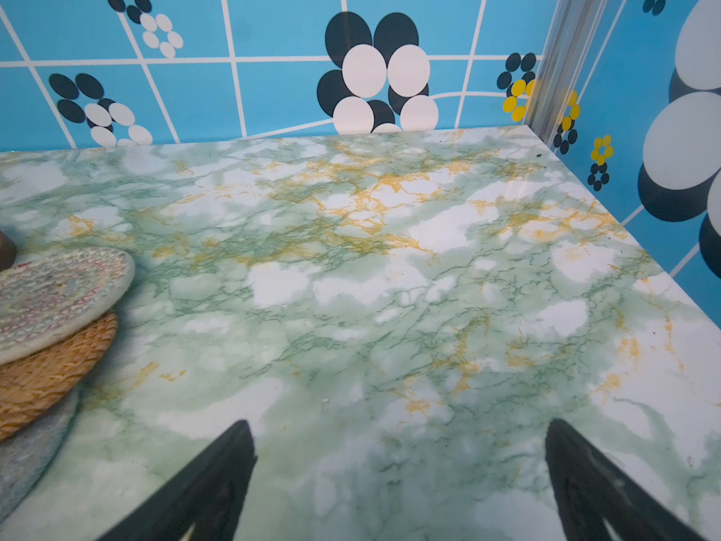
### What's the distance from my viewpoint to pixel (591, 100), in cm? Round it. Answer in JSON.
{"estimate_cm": 33}

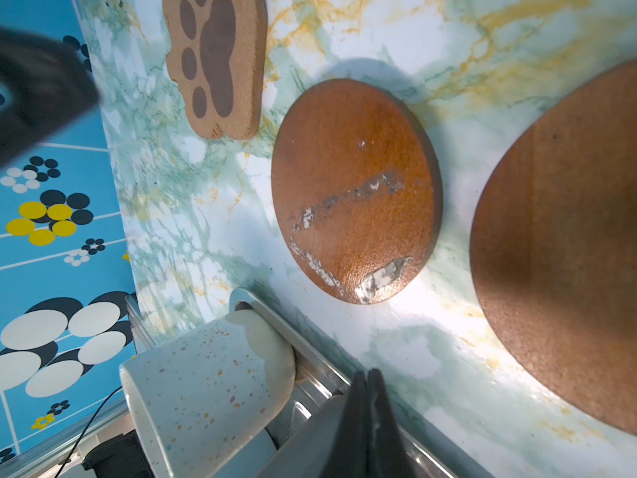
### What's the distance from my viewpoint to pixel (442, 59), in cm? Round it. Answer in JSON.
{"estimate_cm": 10}

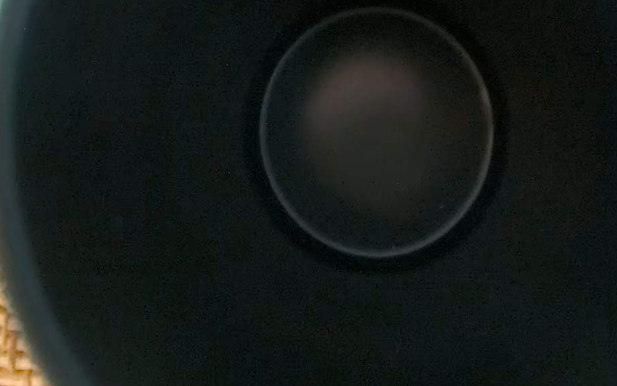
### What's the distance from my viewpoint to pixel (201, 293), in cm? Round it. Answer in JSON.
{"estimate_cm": 9}

